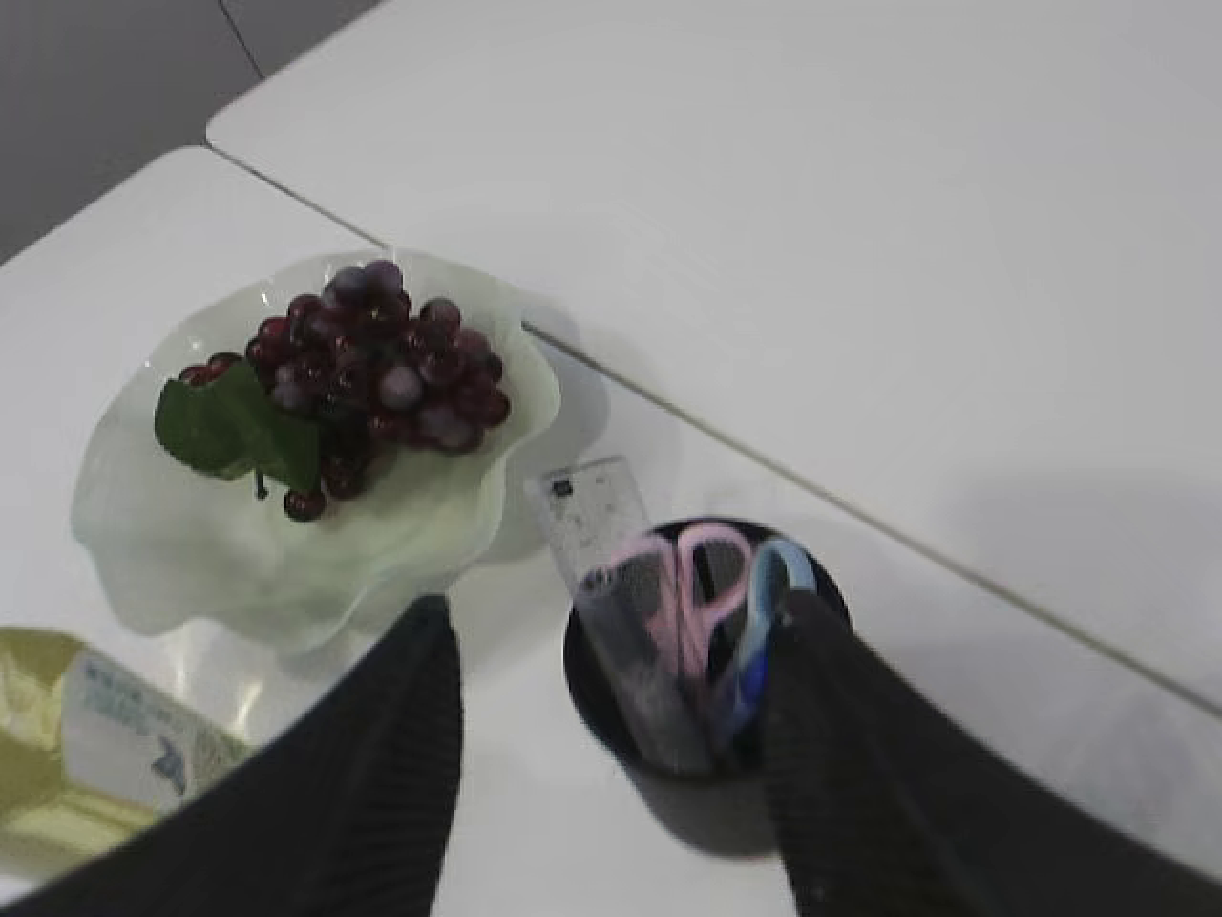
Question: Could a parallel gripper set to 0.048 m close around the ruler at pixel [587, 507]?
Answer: yep

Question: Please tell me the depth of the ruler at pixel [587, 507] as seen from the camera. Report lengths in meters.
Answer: It's roughly 0.256 m from the lens.

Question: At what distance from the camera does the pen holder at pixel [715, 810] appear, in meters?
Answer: Approximately 0.268 m.

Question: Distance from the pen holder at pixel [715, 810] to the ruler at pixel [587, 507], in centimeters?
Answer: approx 9.5 cm

